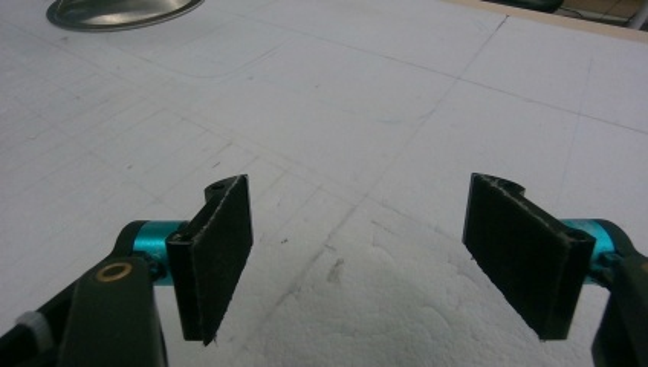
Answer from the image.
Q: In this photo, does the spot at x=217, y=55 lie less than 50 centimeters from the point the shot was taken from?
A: yes
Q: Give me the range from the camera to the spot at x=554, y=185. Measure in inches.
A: roughly 6.2 inches
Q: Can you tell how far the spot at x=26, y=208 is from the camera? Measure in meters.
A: roughly 0.152 meters
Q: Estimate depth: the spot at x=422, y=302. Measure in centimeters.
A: roughly 12.1 centimeters
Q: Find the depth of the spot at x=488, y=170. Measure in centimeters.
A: roughly 16.4 centimeters
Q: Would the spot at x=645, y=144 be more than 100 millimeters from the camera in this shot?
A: yes
